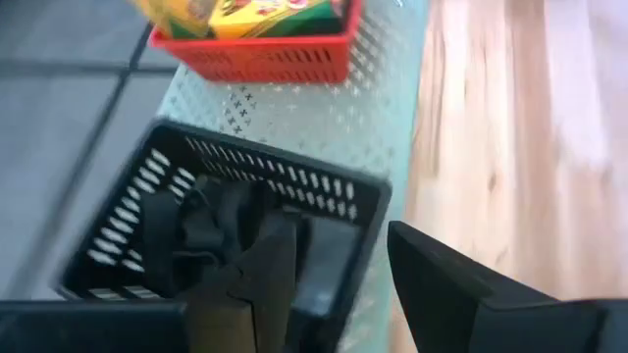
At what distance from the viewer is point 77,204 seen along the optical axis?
1.37 m

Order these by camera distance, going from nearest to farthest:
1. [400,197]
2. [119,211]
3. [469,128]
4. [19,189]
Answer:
1. [400,197]
2. [119,211]
3. [469,128]
4. [19,189]

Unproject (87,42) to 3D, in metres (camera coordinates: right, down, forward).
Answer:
(-1.323, -0.795, 1.822)

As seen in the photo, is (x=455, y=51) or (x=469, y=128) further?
(x=455, y=51)

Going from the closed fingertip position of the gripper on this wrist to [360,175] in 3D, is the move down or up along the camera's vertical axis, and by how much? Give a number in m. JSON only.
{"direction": "up", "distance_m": 0.022}

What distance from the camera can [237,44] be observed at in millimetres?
215

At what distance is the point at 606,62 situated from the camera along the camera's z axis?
0.34m

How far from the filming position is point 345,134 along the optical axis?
22.6 cm

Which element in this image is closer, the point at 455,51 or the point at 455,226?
the point at 455,226

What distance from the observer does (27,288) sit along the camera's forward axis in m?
1.27

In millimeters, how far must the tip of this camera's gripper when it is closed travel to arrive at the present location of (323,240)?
109

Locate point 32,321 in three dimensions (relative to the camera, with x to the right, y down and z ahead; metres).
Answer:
(-0.032, 0.016, 0.035)

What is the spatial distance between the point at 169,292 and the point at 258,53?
180mm

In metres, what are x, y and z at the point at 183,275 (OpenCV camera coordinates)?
(-0.094, 0.068, 0.226)

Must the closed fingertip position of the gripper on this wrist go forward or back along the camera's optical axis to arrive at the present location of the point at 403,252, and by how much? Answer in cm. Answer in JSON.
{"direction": "back", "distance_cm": 1.9}

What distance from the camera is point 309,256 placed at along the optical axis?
0.21 m

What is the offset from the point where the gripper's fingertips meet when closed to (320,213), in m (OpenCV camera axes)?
(-0.007, 0.005, 0.114)

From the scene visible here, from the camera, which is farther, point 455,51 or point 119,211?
point 455,51

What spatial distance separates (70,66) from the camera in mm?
1773

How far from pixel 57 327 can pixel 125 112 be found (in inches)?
69.42

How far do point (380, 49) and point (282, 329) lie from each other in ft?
0.74

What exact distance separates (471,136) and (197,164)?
284 mm

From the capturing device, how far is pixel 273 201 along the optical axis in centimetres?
23.0

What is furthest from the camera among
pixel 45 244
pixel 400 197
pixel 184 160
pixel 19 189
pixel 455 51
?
pixel 19 189

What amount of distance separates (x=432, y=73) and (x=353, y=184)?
0.28 m

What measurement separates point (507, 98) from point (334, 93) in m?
0.23

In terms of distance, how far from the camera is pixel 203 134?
20.9cm
